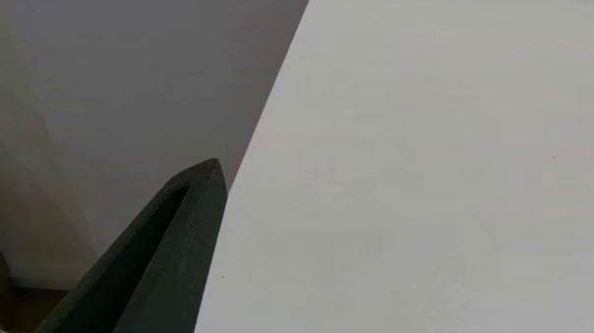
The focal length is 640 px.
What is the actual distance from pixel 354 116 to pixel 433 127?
63 mm

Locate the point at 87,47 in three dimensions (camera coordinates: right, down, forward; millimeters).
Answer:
(-259, -149, 885)

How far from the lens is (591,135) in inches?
18.54

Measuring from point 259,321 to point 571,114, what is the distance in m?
0.310

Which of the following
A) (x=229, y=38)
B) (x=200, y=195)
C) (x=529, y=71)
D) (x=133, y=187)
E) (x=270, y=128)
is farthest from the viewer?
(x=133, y=187)

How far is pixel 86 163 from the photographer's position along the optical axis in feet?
3.361

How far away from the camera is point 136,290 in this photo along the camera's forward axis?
92 millimetres

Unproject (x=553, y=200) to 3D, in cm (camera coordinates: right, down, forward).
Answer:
(17.6, 2.3, 41.4)

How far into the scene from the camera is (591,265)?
366 mm

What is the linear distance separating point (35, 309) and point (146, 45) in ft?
2.285

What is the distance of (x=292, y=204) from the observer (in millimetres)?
427

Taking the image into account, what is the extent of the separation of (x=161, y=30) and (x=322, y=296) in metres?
0.564

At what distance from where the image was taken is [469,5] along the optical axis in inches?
25.76

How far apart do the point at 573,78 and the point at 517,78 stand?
0.170 feet

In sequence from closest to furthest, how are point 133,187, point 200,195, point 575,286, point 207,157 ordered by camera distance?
point 200,195, point 575,286, point 207,157, point 133,187

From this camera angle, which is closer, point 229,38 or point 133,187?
point 229,38

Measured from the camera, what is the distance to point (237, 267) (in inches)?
15.27

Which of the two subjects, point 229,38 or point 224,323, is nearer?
point 224,323

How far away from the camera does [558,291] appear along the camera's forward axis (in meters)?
0.353

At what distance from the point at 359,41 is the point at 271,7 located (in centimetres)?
22.0

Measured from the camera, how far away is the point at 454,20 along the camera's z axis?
2.069 feet

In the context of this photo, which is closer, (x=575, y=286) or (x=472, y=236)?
(x=575, y=286)

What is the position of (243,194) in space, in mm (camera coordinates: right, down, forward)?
(-34, 19, 440)
